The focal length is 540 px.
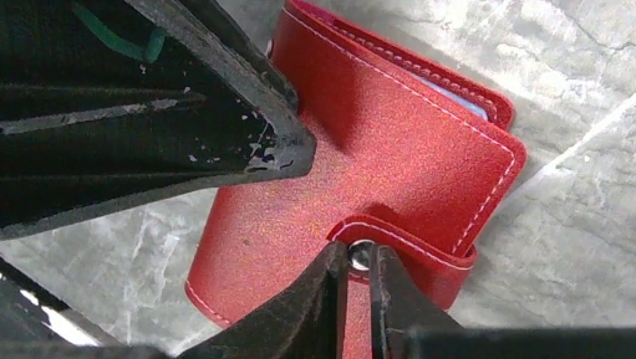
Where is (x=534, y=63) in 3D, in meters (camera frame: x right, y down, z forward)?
(0.058, -0.031, 0.138)

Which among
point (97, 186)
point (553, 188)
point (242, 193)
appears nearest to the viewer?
point (97, 186)

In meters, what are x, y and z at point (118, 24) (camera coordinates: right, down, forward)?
(-0.036, -0.029, 0.104)

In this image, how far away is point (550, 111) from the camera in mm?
139

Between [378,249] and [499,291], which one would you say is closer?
[378,249]

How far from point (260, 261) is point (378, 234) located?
0.044m

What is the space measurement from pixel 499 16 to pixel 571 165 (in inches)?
1.76

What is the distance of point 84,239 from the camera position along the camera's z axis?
23.4 cm

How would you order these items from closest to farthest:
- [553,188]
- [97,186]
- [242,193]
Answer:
[97,186]
[553,188]
[242,193]

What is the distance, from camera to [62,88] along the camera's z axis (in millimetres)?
107

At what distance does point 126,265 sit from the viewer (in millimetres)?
227

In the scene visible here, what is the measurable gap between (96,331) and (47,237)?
4.6 centimetres

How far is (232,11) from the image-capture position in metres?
0.175

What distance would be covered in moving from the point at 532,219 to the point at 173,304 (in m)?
0.143

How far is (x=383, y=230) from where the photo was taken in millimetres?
146

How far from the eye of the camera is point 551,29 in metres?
0.134

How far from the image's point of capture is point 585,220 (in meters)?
0.142

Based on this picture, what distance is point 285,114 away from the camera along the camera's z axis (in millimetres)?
128

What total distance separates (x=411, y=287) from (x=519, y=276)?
0.064m

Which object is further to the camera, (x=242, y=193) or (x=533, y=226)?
(x=242, y=193)

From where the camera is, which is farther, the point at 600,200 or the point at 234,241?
the point at 234,241

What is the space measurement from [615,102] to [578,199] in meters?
0.028

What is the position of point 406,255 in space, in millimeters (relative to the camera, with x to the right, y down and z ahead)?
(24, 21, 145)
